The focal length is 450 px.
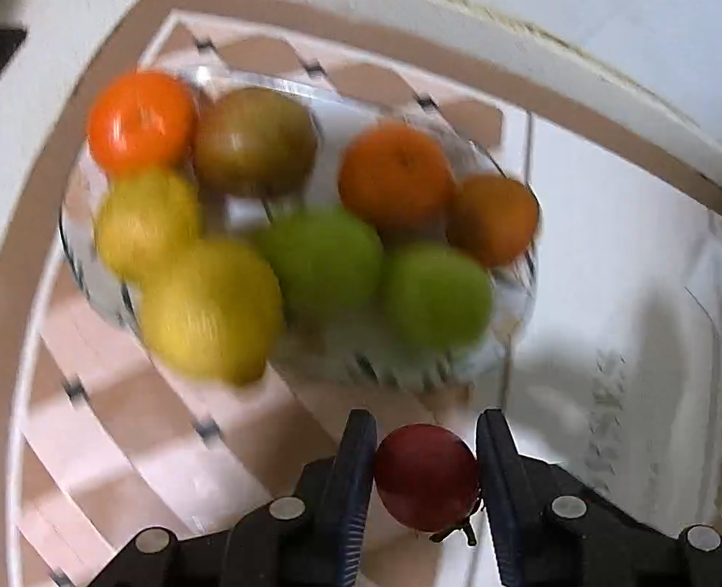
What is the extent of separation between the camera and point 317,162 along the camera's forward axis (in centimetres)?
26.2

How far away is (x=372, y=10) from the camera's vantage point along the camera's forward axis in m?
0.292

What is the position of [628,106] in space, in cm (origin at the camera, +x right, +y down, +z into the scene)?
(22.4, -16.5, 31.5)

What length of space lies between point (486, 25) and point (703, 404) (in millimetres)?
362

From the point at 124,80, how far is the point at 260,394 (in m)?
0.184

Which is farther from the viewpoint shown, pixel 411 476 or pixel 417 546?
pixel 417 546

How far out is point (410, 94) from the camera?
0.978ft

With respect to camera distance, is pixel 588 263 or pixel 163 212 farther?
pixel 588 263

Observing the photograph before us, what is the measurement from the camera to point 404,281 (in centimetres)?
21.6

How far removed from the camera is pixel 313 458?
0.236m

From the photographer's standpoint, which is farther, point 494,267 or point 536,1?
point 536,1

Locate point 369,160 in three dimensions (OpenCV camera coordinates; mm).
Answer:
(3, -67, 224)

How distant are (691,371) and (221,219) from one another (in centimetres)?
37.7

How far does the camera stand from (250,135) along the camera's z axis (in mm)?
199

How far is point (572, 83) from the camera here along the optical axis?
31.3cm

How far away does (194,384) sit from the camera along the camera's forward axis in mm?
232

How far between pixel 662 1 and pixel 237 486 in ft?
1.353

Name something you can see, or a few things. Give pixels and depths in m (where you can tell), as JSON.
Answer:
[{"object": "counter", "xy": [604, 261], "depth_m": 0.304}, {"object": "big lemon", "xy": [210, 308], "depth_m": 0.162}, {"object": "glass bowl", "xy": [516, 312]}, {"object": "patterned mat", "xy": [126, 437], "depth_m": 0.218}, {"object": "dark red tomato", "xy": [427, 474], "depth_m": 0.110}]
